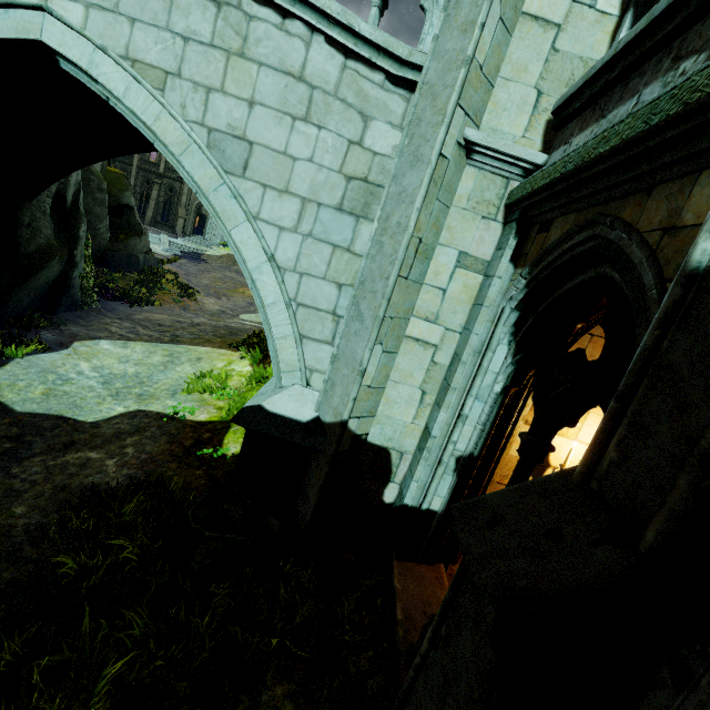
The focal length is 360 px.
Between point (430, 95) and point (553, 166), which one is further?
point (430, 95)

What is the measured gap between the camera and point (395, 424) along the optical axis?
481cm

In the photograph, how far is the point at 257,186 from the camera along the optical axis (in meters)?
4.50

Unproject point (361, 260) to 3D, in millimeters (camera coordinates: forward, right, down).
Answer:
(4633, 80, -1238)

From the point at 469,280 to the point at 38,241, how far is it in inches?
390

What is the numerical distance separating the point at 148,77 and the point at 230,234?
203 centimetres

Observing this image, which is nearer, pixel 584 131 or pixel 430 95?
pixel 584 131

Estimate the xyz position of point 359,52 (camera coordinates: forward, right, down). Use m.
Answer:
(4.05, 0.06, -3.45)

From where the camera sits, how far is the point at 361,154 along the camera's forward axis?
14.3 feet

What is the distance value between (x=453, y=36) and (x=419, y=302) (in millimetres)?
2735

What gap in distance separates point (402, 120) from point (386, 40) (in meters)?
0.78

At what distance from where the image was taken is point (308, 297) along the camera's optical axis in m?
4.77

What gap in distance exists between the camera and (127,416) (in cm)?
674

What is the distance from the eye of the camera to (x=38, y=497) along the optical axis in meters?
4.67

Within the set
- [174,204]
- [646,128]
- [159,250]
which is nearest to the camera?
[646,128]

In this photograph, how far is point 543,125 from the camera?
3.98 metres

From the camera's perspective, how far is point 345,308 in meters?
4.77

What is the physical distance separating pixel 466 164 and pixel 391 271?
1.54 meters

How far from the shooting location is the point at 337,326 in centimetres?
483

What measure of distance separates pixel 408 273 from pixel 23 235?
912cm

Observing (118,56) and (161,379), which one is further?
(161,379)

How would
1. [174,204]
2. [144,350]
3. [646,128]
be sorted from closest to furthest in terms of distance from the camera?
[646,128] → [144,350] → [174,204]

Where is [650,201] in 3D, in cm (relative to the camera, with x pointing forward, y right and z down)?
(214, 178, -93)
